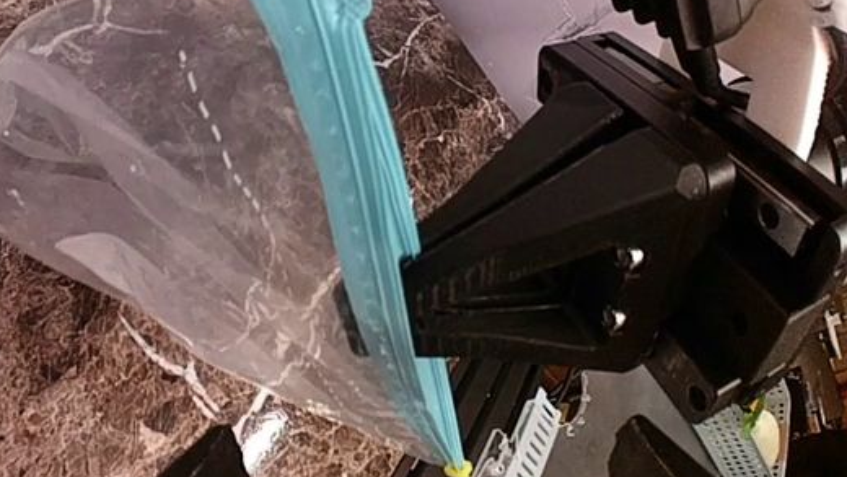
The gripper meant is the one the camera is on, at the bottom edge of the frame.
Is the target, the light-blue zipper, left or right of where the fingers are? Tell me briefly. Left.
What's the depth of the light-blue zipper in this frame? Tell me briefly. 0.079 m.
